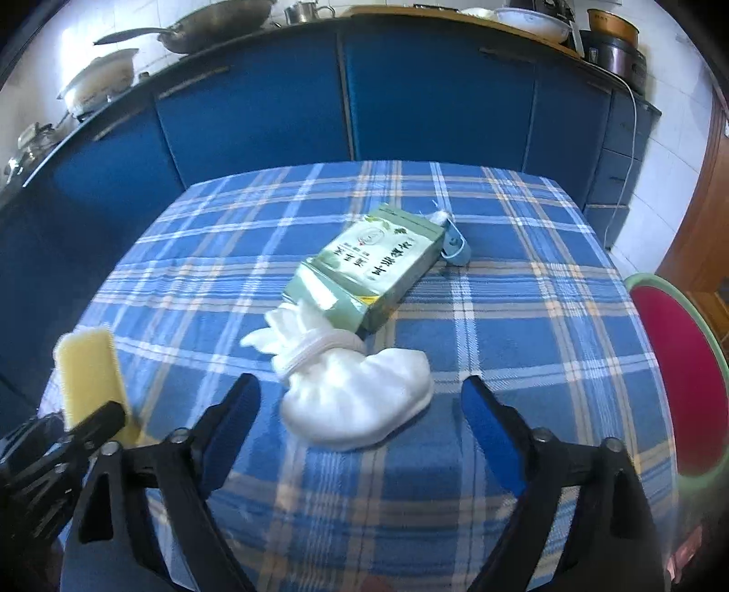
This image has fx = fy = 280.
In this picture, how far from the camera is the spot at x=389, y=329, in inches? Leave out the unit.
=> 6.4
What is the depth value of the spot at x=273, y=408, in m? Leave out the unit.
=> 0.136
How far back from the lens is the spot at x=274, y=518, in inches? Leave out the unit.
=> 3.8
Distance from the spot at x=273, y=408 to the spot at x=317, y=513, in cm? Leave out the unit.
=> 6.1
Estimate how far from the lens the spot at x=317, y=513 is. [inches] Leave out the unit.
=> 3.9
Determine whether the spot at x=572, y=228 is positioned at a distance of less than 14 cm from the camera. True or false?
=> False
